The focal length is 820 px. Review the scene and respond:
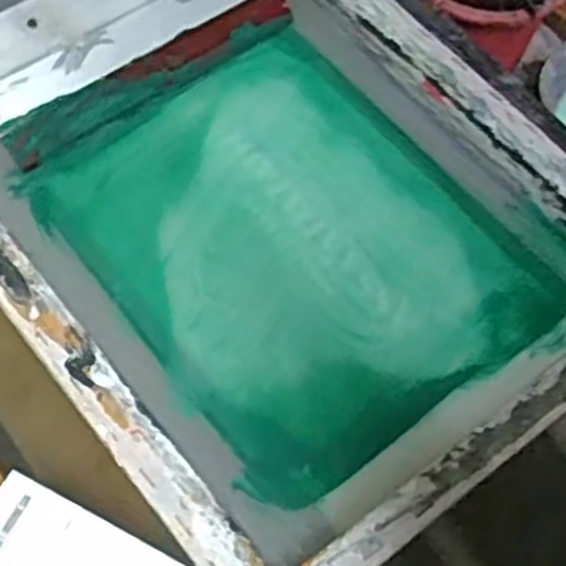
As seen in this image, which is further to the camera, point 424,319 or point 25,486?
point 424,319

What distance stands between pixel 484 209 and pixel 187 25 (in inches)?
10.16

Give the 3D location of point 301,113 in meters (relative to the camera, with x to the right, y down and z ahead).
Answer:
(0.014, -0.125, 0.611)

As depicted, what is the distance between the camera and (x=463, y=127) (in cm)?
59.0

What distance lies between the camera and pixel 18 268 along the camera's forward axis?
503 mm

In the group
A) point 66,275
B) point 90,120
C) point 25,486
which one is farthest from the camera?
point 90,120

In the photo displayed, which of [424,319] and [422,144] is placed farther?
[422,144]

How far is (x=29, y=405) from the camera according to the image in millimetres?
632

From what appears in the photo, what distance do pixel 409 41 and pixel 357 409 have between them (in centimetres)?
26.9

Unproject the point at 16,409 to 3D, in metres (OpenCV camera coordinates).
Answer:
(-0.211, 0.100, 0.635)

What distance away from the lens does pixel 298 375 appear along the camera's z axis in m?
0.523

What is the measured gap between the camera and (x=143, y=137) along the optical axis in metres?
0.586

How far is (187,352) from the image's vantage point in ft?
1.719

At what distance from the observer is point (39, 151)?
57.9 centimetres

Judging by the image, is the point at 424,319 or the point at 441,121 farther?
the point at 441,121

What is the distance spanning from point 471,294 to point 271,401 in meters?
0.155

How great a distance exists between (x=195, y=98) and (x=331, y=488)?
30.4cm

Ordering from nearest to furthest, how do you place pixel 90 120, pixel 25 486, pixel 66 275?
pixel 25 486
pixel 66 275
pixel 90 120

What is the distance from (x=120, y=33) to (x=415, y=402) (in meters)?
0.336

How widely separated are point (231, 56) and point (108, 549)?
37.2 centimetres

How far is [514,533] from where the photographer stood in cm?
60.0

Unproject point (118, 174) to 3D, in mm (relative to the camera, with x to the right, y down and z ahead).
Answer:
(-115, -76, 573)

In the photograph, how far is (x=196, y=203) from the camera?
0.569 metres
